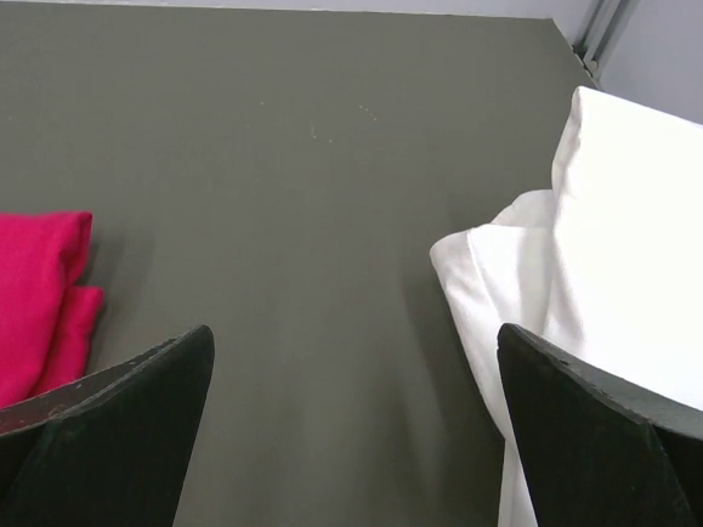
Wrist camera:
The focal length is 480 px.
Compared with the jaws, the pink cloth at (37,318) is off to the left.
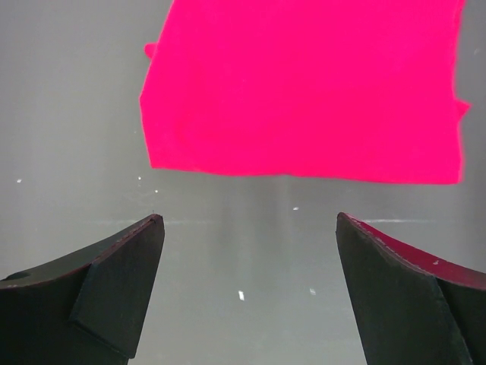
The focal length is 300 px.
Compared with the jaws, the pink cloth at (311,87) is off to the right.
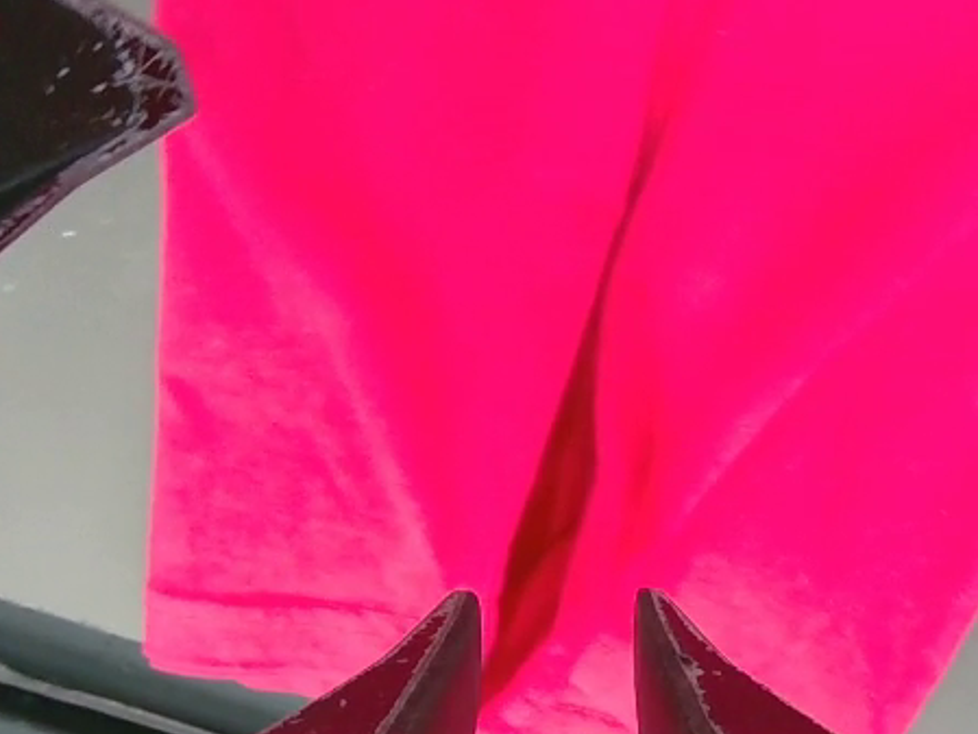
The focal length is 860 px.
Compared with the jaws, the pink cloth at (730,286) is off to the right.
